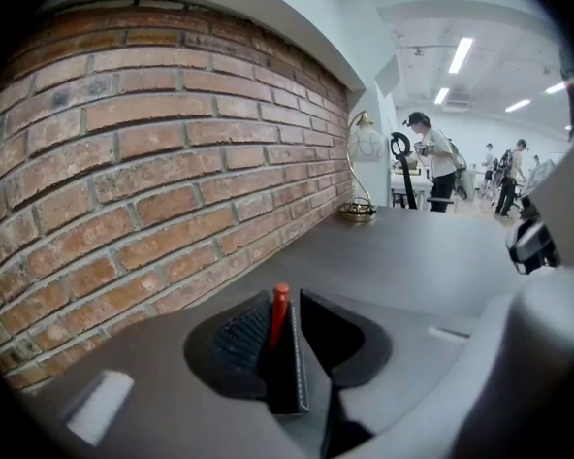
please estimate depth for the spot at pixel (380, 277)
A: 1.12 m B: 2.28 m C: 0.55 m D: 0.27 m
D
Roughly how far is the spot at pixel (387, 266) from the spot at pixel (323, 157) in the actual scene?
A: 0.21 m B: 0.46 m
B
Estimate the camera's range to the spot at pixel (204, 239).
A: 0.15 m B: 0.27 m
B
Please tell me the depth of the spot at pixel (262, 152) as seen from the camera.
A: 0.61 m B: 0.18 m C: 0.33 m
C
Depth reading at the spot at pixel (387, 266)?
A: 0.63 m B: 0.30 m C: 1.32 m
B
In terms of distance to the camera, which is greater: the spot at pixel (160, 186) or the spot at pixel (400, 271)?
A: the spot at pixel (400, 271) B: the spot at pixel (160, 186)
A
